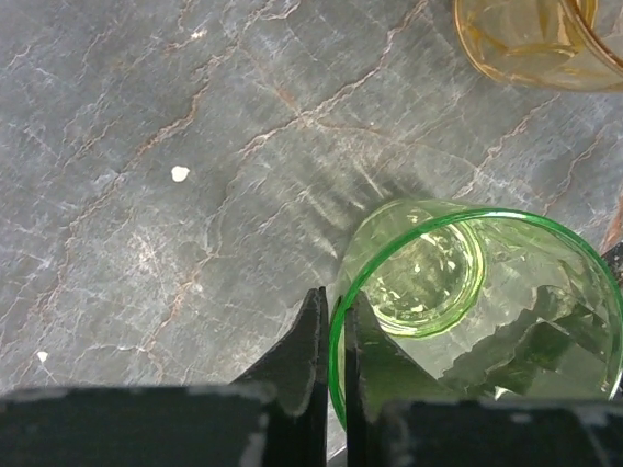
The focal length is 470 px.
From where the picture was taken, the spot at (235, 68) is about 19.3 cm away.
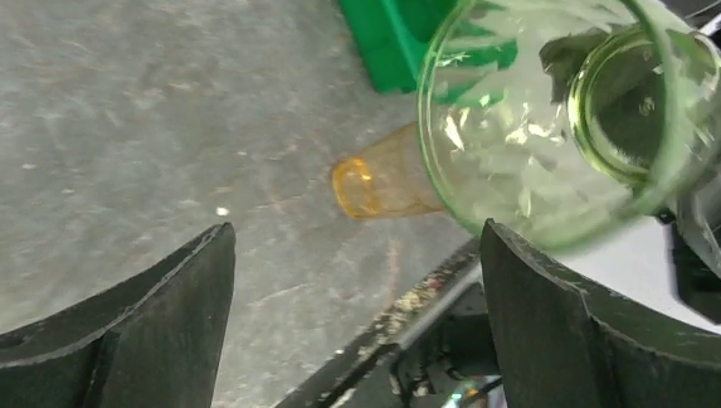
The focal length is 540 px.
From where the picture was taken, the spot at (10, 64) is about 32.4 cm away.
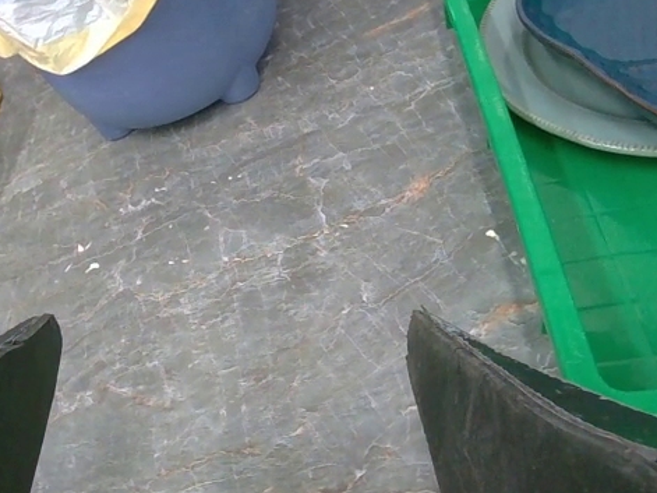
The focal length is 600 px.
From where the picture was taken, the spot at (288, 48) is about 50.8 cm away.
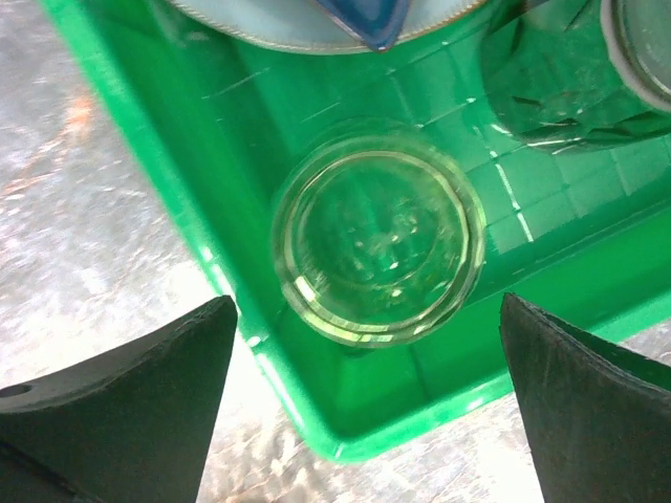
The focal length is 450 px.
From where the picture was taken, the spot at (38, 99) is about 21.5 cm away.
